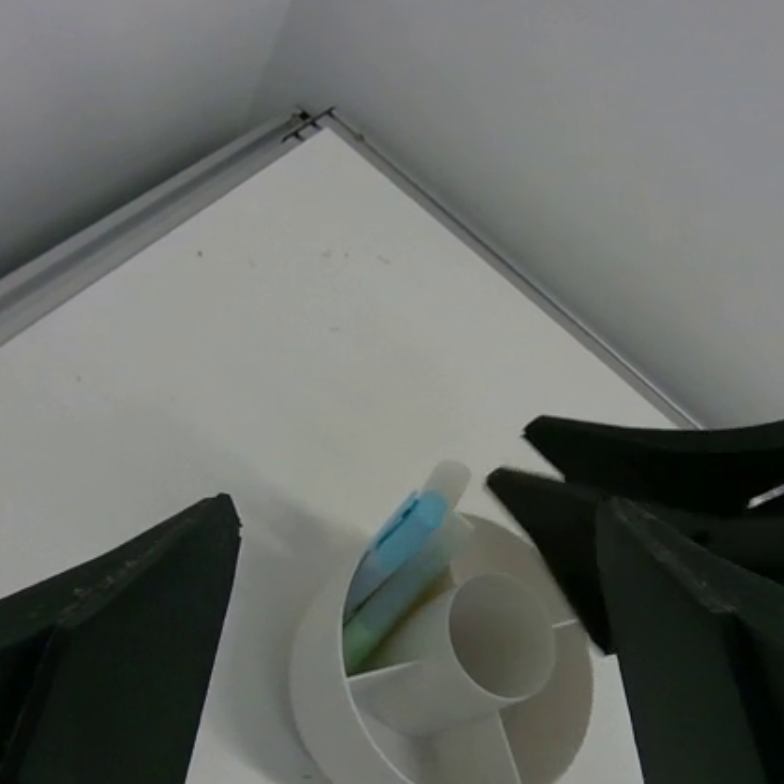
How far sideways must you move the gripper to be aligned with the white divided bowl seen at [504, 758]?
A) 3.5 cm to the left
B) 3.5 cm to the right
B) 3.5 cm to the right
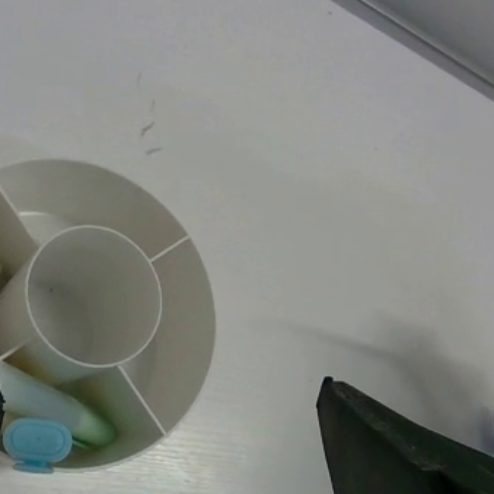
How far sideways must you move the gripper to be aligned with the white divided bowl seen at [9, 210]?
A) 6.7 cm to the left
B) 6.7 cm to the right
A) 6.7 cm to the left
